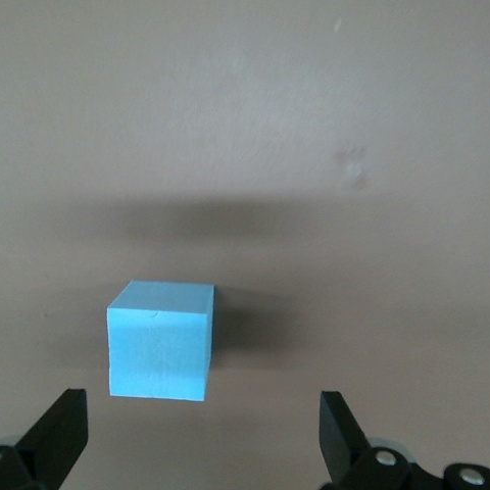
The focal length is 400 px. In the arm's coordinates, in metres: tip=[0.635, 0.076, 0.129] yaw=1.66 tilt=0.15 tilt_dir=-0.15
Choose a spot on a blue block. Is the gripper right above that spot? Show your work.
Blue block: pixel (159, 322)
Spot straight below the gripper: (222, 287)
Gap right in the image ≈ -0.036 m
Gap up in the image ≈ -0.003 m
Image right, in the arm's axes = (cos(yaw), sin(yaw)) = (cos(1.66), sin(1.66)) = (-0.089, 0.996)
Image up, in the arm's axes = (-sin(yaw), cos(yaw)) = (-0.996, -0.089)
Move = gap right * image right + gap up * image up = -0.036 * (-0.089, 0.996) + (-0.003) * (-0.996, -0.089) = (0.006, -0.036) m
Target = tip + move = (0.635, 0.076) + (0.006, -0.036) = (0.641, 0.040) m
Distance to move = sqrt(0.006^2 + (-0.036)^2) = 0.036 m
Lined up (within 0.02 m)? 0.036 >= 0.02, so no
